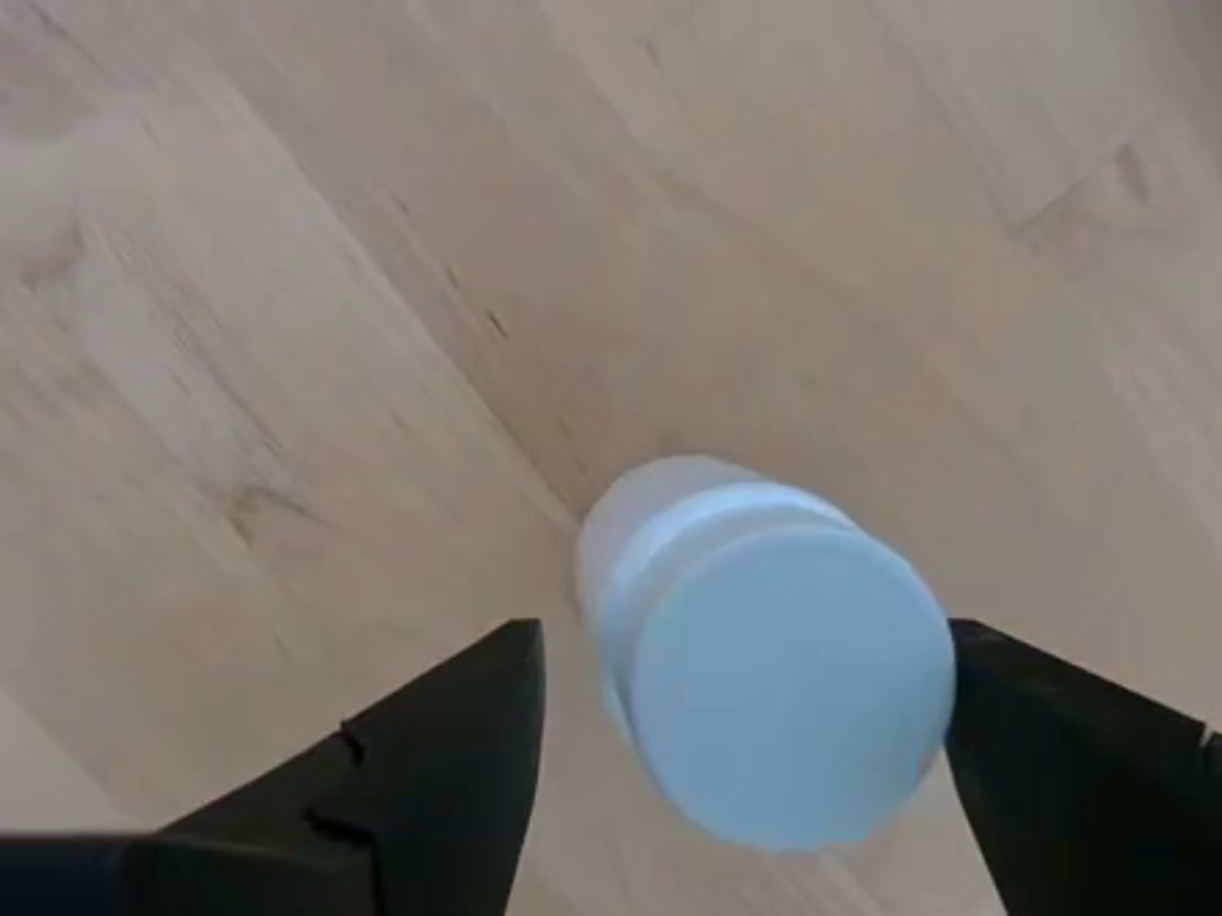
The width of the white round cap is 34 mm.
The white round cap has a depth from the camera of 90 mm.
